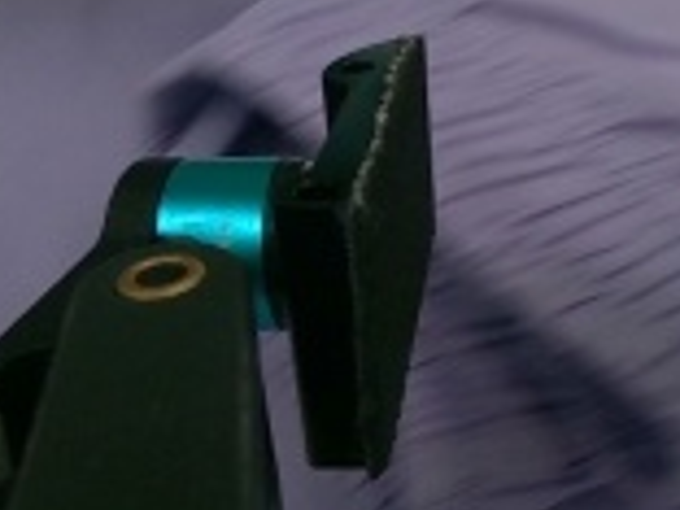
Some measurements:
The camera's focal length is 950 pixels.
Input: Depth comparison between point x=224, y=220 and point x=63, y=137: which is farther?
Output: point x=63, y=137
Input: Depth order question: does point x=106, y=372 come after point x=468, y=451 going away from the camera? (Y/N)
Output: N
Input: Camera-to-point x=538, y=172 range, in cm? No need to be exact.
Output: about 18 cm
Input: I'm trying to figure out if point x=625, y=477 or point x=67, y=63 is closer to the camera. Which?
Output: point x=625, y=477
Input: How far is it from point x=468, y=451 over to point x=106, y=372, in cm? No need to be exact.
Output: about 10 cm
Input: need distance point x=224, y=220 to point x=538, y=172
Answer in cm. No need to be exact.
Output: about 11 cm
Input: dist point x=63, y=137 to point x=625, y=477, in cm? No need to be exact.
Output: about 15 cm
